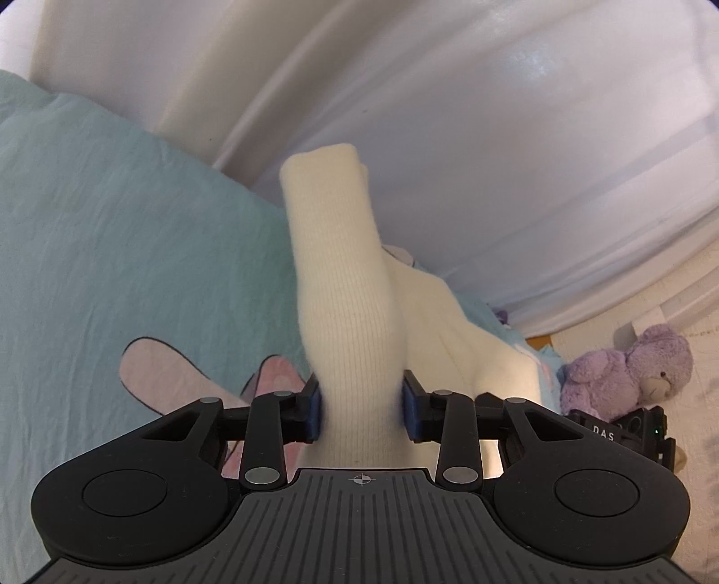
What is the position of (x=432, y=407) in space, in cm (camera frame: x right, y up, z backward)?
(2.4, -3.7, -10.4)

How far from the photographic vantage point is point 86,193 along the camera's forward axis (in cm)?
15.6

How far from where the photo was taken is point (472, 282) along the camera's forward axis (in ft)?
1.913

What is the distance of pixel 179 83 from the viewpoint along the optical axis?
0.193 m

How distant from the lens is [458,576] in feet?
0.116

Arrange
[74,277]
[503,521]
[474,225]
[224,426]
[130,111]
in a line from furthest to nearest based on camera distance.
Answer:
[474,225] > [130,111] > [74,277] > [224,426] > [503,521]

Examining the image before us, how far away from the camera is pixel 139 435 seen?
0.066 metres

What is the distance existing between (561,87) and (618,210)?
10.72 inches

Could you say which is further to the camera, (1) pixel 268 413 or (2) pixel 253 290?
(2) pixel 253 290

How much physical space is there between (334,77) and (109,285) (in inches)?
9.38

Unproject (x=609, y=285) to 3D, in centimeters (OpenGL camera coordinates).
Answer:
(58.2, 2.4, -62.3)

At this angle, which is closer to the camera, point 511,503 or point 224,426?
point 511,503

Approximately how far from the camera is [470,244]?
0.496m

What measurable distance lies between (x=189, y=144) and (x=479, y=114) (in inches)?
11.09

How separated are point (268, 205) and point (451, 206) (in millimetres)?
257

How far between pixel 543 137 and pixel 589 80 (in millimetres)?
97

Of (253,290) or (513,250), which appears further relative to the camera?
(513,250)

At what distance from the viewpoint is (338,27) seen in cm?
18.3

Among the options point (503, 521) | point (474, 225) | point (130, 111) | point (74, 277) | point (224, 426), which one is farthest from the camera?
point (474, 225)

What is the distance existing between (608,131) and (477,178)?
0.636 feet

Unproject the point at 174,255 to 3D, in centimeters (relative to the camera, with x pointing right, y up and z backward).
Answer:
(-11.8, 2.6, -18.9)

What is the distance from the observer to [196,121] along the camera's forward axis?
225 mm

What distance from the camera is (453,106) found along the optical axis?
0.938 ft
